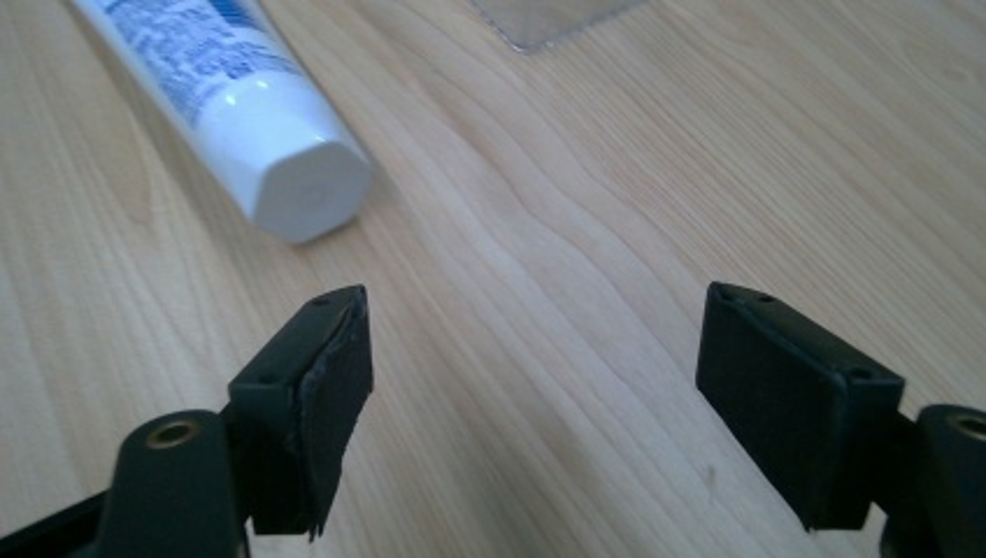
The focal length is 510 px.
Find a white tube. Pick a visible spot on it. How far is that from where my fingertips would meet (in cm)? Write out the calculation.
Where the fingertips would meet: at (532, 308), depth ≈ 11.2 cm
White tube: at (201, 49), depth ≈ 14.4 cm
Forward = object depth - fingertip depth = 14.4 - 11.2 = 3.2 cm
Right of the fingertips ≈ -9.2 cm
Down from the fingertips ≈ -7.2 cm
Distance = √(forward² + right² + down²) = √(3.2² + (-9.2)² + (-7.2)²) = 12.1 cm
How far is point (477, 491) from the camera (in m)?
0.134
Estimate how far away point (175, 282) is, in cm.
15.2
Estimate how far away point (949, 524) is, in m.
0.052
